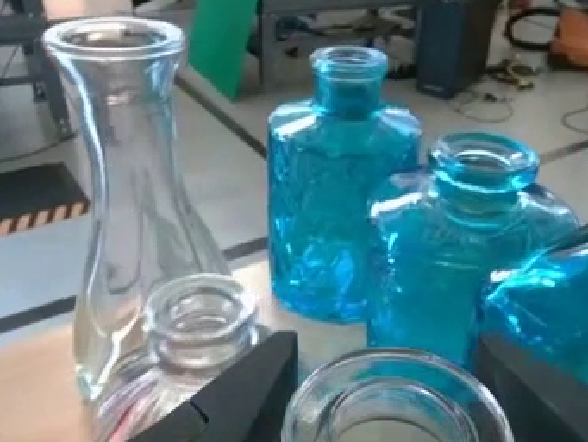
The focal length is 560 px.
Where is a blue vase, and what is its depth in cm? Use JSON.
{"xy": [345, 138], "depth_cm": 21.0}
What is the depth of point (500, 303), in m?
0.128
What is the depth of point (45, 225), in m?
2.069
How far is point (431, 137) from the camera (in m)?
3.050
